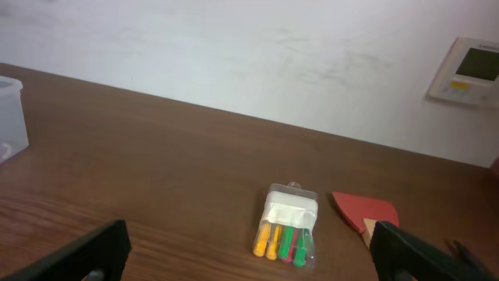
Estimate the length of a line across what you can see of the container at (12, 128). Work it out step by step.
Real span: about 10.6 cm
Edge pixels: (14, 79), (14, 154)
Apparent span = 154 - 79 = 75 px
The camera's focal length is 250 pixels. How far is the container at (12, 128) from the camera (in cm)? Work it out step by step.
Distance from the camera = focal length * real span / apparent span = 250 * 10.6 / 75 = 35.3 cm
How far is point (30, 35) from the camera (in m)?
0.62
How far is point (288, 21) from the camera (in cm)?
54.6
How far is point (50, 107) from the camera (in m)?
0.50
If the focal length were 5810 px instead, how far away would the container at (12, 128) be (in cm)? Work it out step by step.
Distance from the camera = focal length * real span / apparent span = 5810 * 10.6 / 75 = 821.1 cm
